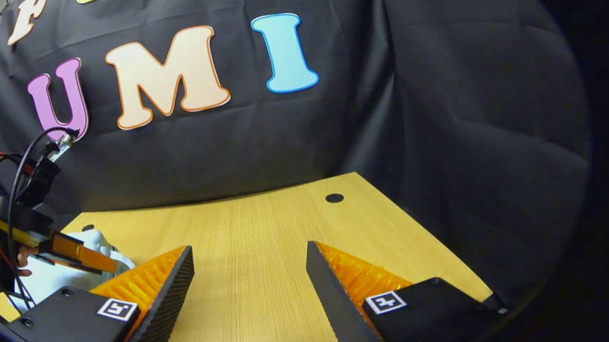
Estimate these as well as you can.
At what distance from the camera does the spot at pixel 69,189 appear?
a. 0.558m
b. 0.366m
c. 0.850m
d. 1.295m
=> a.
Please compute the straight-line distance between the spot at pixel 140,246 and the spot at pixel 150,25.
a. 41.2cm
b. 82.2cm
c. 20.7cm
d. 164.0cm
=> b.
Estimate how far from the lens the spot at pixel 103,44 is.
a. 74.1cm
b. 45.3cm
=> b.
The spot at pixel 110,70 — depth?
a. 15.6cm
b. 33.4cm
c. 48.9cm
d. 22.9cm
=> c.
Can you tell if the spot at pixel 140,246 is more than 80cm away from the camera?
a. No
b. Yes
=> a.
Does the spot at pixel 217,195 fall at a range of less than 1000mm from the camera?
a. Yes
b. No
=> a.
